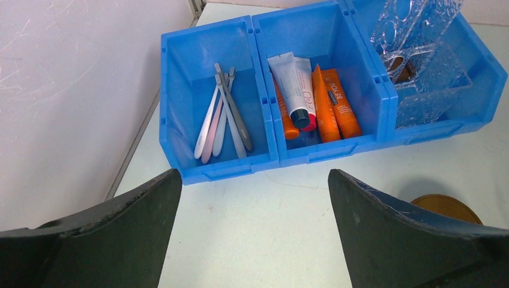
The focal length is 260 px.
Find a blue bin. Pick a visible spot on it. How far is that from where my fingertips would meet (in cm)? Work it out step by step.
Where the fingertips would meet: pixel (253, 177), depth ≈ 14.9 cm
Blue bin: pixel (219, 42), depth ≈ 45.0 cm
Forward = object depth − fingertip depth = 45.0 − 14.9 = 30.1 cm
Right of the fingertips ≈ -6.2 cm
Down from the fingertips ≈ -19.8 cm
Distance = √(forward² + right² + down²) = √(30.1² + (-6.2)² + (-19.8)²) = 36.6 cm
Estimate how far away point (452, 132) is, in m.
0.381
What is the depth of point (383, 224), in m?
0.085
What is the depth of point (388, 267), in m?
0.083
